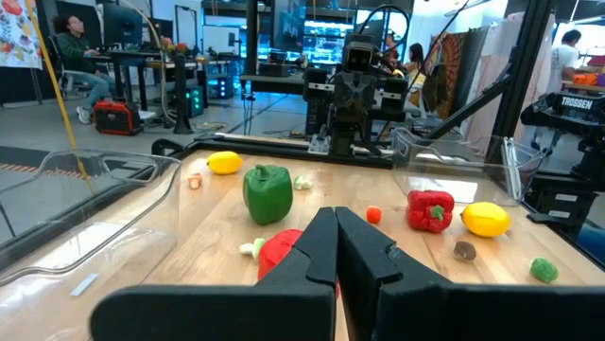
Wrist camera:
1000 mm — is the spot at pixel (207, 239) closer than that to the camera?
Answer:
yes
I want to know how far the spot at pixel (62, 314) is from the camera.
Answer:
286 mm
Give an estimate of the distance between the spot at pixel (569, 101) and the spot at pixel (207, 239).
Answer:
906 mm
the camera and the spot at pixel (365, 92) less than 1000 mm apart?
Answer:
yes
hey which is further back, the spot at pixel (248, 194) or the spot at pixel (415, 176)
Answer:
the spot at pixel (415, 176)
